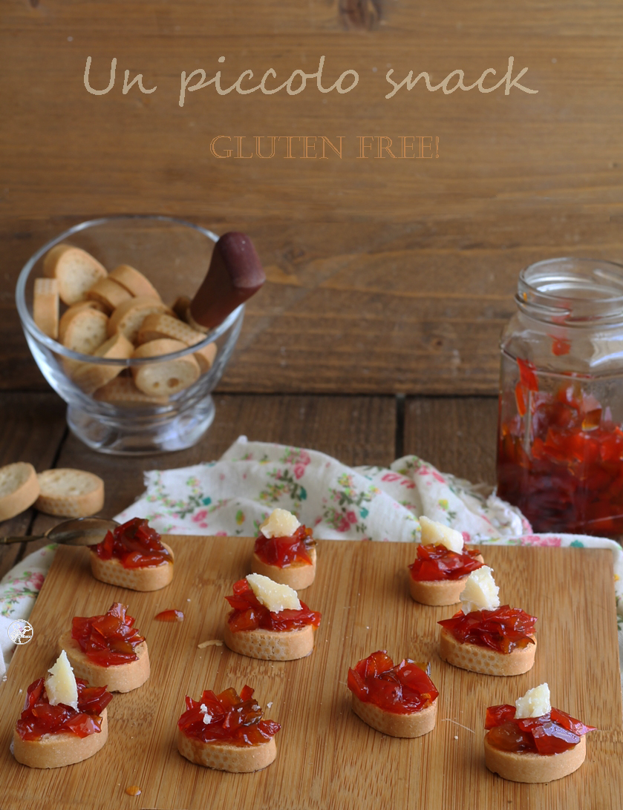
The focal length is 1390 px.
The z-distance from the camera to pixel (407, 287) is 0.758 m.
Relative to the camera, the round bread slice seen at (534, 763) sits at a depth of 0.489 m.
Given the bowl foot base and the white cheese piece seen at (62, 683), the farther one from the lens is the bowl foot base.
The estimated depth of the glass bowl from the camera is 0.704 m.
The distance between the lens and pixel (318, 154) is 0.724 m.
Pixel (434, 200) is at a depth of 0.733 m.
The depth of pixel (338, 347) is 0.778 m.
